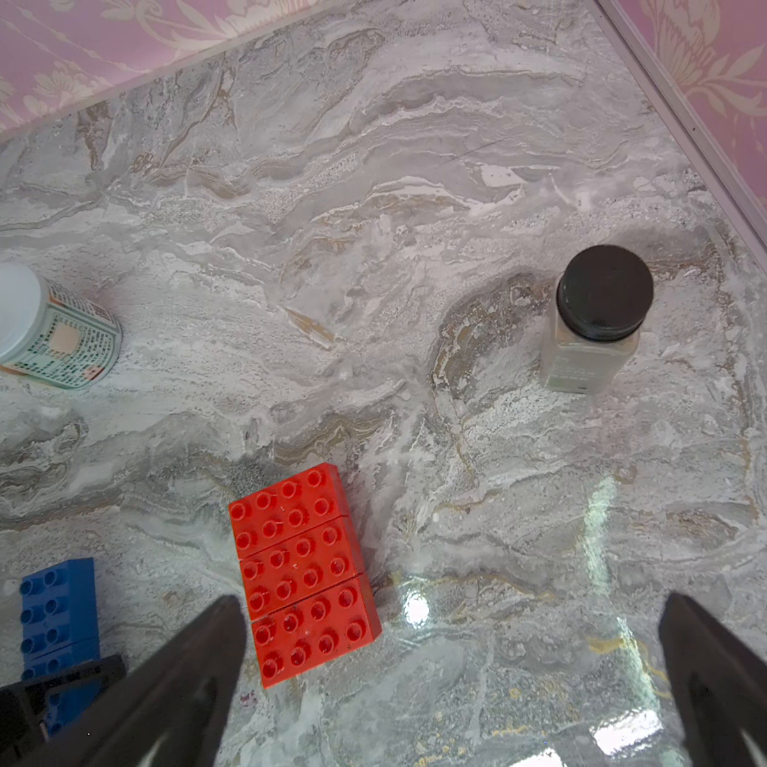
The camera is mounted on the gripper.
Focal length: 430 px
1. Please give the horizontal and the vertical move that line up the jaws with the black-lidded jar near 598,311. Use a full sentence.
Move 6.7 cm right and 2.4 cm up to align with the black-lidded jar near 598,311.
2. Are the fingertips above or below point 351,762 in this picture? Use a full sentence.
The fingertips appear above point 351,762 in the picture.
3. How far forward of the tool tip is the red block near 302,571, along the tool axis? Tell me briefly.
10.9 cm along the approach axis.
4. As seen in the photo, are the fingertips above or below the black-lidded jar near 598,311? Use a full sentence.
In the photo, the fingertips are below the black-lidded jar near 598,311.
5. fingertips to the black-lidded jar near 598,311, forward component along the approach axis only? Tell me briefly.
About 12.8 cm, forward only.
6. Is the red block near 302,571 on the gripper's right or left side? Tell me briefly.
My answer: left.
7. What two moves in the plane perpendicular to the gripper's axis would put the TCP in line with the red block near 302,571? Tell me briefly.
The gripper should go 8.5 cm left and 11.5 cm down.
